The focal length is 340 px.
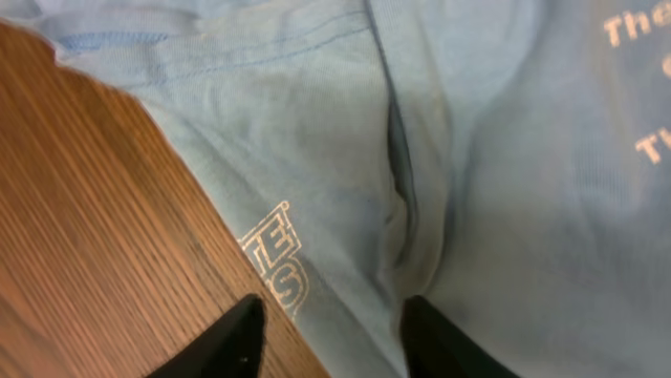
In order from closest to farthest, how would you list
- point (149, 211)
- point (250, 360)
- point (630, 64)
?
1. point (250, 360)
2. point (630, 64)
3. point (149, 211)

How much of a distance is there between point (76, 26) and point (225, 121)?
84 mm

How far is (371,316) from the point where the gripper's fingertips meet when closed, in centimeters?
4.4

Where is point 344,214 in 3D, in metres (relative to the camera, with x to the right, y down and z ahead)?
(0.005, 0.011, 0.132)

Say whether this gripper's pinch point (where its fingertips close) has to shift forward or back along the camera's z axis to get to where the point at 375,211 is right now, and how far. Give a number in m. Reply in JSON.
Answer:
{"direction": "forward", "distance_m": 0.035}

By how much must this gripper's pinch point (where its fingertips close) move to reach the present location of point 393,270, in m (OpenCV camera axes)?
(0.024, -0.003, 0.036)

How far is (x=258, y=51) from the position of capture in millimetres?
136

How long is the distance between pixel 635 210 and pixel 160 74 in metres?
0.186

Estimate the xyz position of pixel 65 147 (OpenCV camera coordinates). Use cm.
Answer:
(-12.3, -1.8, 15.5)

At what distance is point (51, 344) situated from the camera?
16.0 centimetres

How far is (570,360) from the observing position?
121mm

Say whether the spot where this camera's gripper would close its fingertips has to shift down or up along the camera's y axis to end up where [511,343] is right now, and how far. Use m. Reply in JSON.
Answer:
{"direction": "down", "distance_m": 0.022}

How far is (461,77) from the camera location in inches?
4.90

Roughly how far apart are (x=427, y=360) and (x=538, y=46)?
0.371ft

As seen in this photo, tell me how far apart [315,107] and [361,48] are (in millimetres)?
29

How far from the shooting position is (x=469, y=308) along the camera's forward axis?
126mm

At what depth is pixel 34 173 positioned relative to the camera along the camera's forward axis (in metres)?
0.158

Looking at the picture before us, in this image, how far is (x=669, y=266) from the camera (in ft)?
0.381

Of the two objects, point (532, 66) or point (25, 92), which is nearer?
point (532, 66)

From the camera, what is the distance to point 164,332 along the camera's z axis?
0.490ft

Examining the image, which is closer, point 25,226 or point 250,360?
point 250,360

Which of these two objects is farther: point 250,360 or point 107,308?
point 107,308

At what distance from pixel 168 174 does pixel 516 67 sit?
0.145 meters

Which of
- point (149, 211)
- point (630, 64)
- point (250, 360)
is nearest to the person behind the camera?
point (250, 360)

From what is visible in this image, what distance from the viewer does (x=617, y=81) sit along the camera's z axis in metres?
0.117

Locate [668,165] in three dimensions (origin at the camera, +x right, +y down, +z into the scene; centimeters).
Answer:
(11.5, -0.8, 11.5)

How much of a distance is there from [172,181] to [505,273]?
5.45 inches
